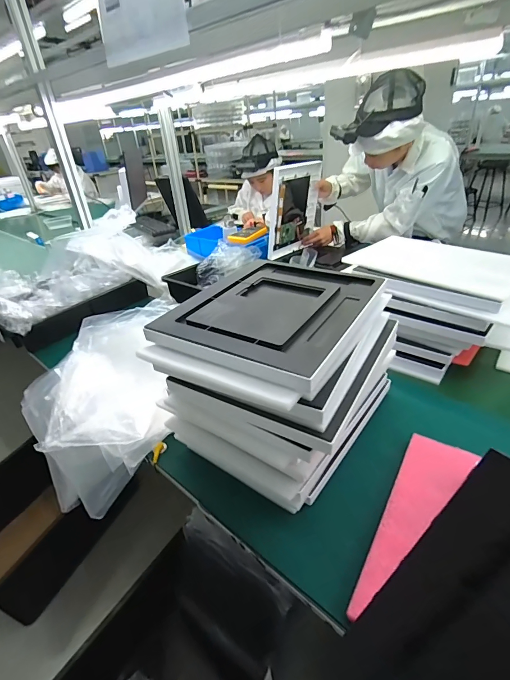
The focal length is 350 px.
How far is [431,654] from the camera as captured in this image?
0.901 ft

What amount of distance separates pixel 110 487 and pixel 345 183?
4.390 feet

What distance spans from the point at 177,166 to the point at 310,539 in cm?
147.0

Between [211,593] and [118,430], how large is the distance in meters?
0.622

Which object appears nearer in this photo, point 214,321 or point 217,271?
point 214,321

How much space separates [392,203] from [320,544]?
113.3 cm

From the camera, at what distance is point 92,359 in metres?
0.778

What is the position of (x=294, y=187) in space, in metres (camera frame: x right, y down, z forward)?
(0.166, -0.647, 1.492)

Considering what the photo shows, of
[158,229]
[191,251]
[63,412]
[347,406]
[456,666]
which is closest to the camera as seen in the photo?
[456,666]

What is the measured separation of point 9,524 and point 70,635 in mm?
467

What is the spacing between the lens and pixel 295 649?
548 mm

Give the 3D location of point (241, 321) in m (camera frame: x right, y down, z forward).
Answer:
(-0.018, -0.026, 0.479)

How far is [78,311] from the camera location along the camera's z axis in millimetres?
1036

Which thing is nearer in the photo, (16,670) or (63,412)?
(63,412)

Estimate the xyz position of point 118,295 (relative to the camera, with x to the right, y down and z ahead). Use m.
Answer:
(-0.421, -0.138, 1.087)

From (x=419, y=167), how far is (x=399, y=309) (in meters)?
0.683

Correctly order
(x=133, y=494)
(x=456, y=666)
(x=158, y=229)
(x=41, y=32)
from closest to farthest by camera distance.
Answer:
(x=456, y=666) → (x=133, y=494) → (x=158, y=229) → (x=41, y=32)

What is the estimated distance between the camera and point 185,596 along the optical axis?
101.4cm

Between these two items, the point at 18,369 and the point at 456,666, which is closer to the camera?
the point at 456,666

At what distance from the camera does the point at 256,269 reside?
0.642 metres

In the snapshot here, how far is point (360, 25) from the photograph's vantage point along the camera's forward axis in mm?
537

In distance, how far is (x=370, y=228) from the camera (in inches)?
50.73

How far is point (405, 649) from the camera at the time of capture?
0.934 feet
